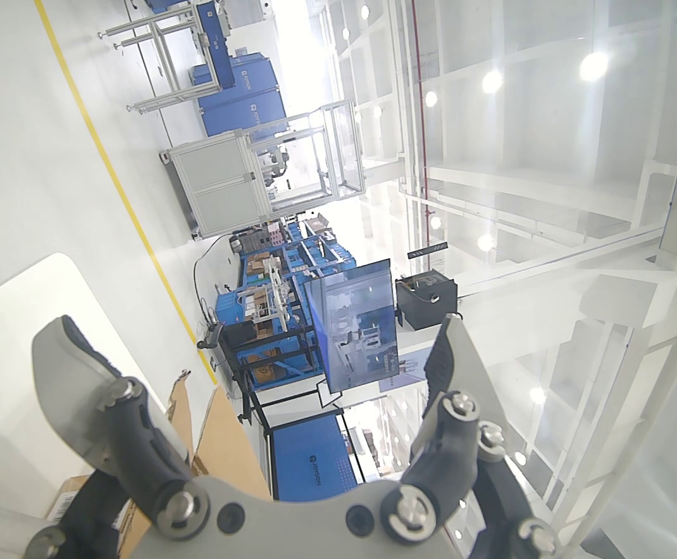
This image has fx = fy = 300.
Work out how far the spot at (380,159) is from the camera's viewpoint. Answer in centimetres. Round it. 778 centimetres.
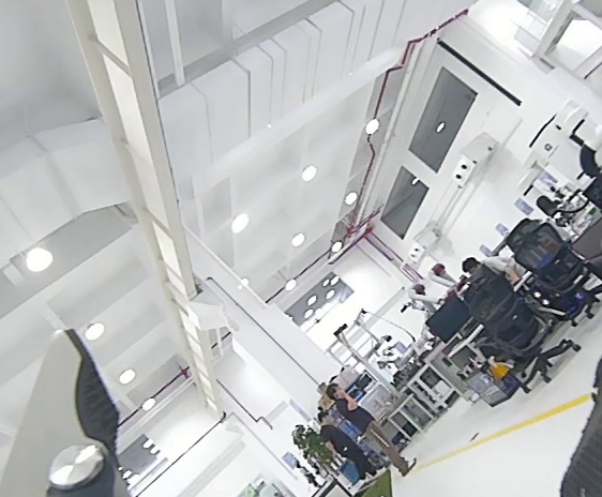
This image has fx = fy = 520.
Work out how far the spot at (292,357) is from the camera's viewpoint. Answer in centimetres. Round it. 604 centimetres.
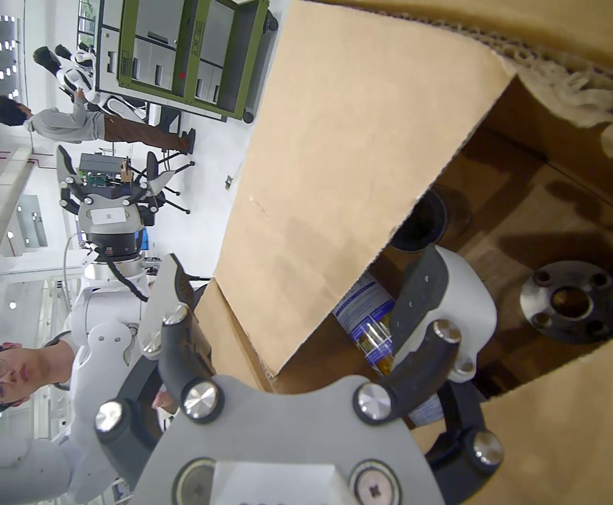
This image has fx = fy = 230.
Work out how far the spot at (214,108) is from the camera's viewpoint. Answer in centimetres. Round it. 138 centimetres.
